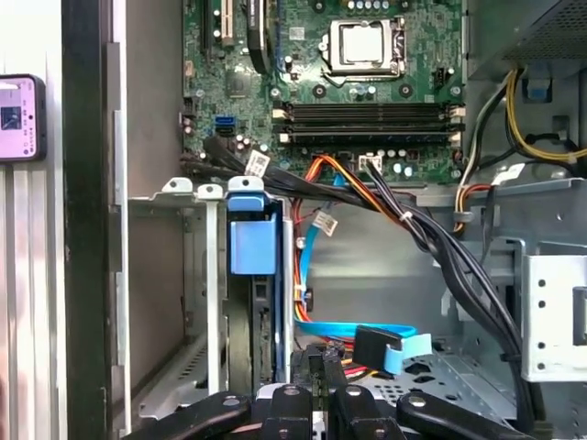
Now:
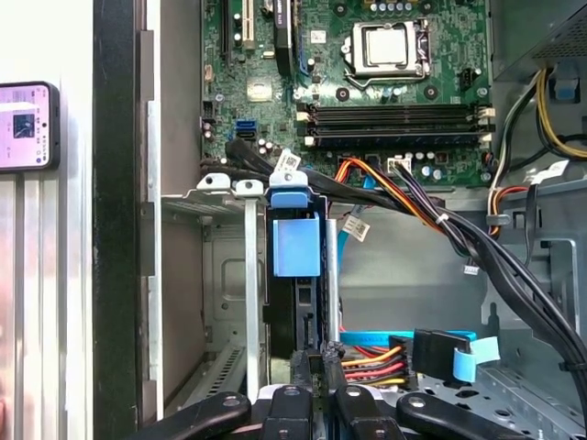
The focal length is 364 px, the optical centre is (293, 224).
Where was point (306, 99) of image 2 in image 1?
[284, 96]
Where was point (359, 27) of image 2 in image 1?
[336, 24]
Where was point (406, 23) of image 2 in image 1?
[383, 21]
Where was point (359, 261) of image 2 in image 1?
[331, 253]
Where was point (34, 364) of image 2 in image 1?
[26, 344]
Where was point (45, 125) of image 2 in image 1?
[31, 117]
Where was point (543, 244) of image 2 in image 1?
[507, 240]
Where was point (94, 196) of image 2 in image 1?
[65, 199]
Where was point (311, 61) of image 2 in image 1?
[288, 59]
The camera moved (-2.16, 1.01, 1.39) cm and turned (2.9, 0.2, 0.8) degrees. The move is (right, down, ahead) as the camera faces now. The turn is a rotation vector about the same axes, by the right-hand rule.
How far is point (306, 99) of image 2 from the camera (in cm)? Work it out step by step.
In image 1: (284, 96)
Lens distortion: small
With the camera's turn undone = (284, 96) rotated by (-2.9, -0.2, -0.8) degrees = (281, 116)
Parallax in x = 281 - 306 = -25 px
Pixels from centre = 281 - 293 = -12 px
Depth = (focal length * move right - pixels from centre * move ahead) / parallax = (364 * (-2.16) - (-12) * 1.39) / (-25) = (-786.24 - (-16.68)) / (-25) = -769.56 / (-25) = 30.8 cm
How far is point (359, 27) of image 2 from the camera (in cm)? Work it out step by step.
In image 1: (336, 24)
Lens distortion: small
With the camera's turn undone = (336, 24) rotated by (-2.9, -0.2, -0.8) degrees = (331, 47)
Parallax in x = 331 - 359 = -28 px
Pixels from centre = 331 - 293 = 38 px
Depth = (focal length * move right - pixels from centre * move ahead) / parallax = (364 * (-2.16) - 38 * 1.39) / (-28) = (-786.24 - 52.82) / (-28) = -839.06 / (-28) = 30.0 cm
